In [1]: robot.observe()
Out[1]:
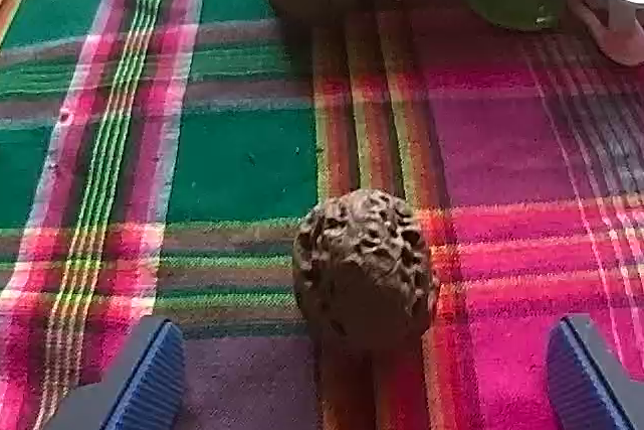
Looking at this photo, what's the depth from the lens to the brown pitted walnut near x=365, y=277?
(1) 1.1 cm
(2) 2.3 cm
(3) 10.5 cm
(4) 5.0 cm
3
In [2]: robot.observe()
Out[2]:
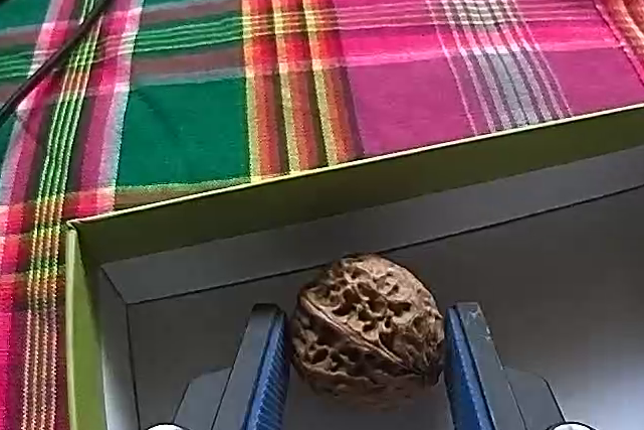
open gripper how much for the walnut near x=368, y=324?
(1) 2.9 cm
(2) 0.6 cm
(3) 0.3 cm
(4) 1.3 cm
1
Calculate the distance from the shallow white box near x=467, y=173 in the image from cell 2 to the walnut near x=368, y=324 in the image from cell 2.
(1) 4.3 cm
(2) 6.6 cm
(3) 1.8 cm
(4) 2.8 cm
1
